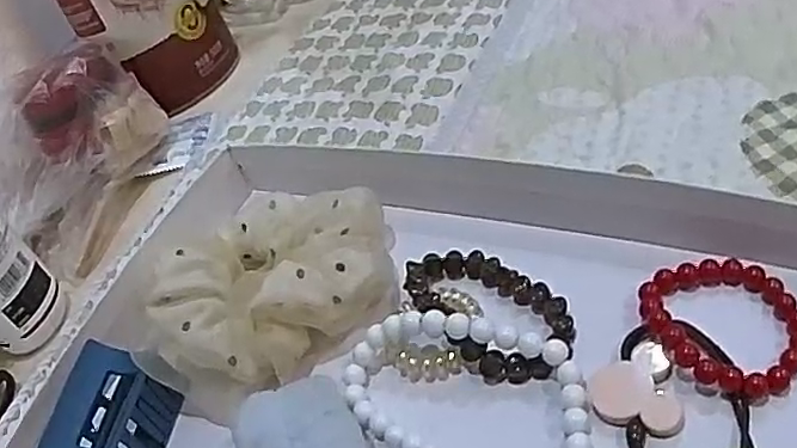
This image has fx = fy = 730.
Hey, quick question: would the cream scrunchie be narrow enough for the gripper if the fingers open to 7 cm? No.
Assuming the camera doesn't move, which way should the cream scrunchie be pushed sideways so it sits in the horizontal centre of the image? Right.
